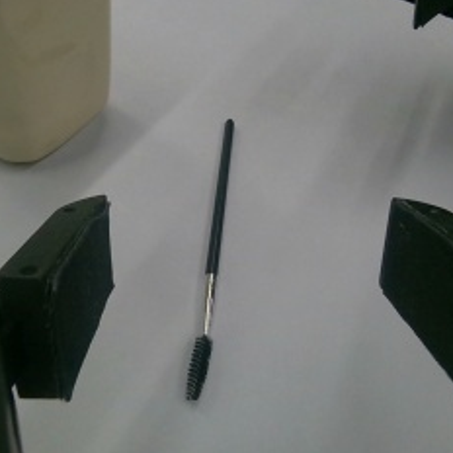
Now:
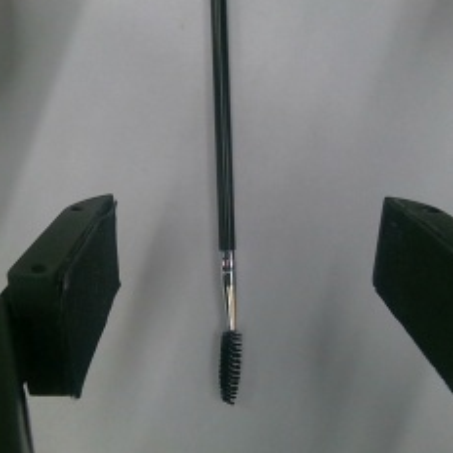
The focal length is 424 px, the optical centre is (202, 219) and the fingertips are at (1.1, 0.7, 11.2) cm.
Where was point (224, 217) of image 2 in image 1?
[213, 242]
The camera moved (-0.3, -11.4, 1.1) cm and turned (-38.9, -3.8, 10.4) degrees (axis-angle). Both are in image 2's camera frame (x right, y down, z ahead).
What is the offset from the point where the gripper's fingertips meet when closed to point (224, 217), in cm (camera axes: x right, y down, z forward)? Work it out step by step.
In image 1: (213, 242)
Lens distortion: small
With the camera's turn undone = (213, 242) rotated by (38.9, 3.8, -10.4) degrees = (222, -92)
Disparity in y = -92 - 217 = -309 px
Pixels from centre = -92 - 219 = -311 px
Depth = (focal length * move down - pixels from centre * move ahead) / disparity = (424 * (-11.4) - (-311) * 1.1) / (-309) = (-4833.6 - (-342.1)) / (-309) = -4491.5 / (-309) = 14.5 cm
Right of the camera = (x - centre x) * depth / focal length = (224 - 202) * 14.5 / 424 = 0.8 cm
Down from the camera = (y - centre y) * depth / focal length = (217 - 219) * 14.5 / 424 = -0.1 cm
From the fingertips = (right, down, depth) - fingertips = (0.8, -0.1, 14.5) - (1.1, 0.7, 11.2) = (-0.3, -0.8, 3.3) cm
Between the fingers? no
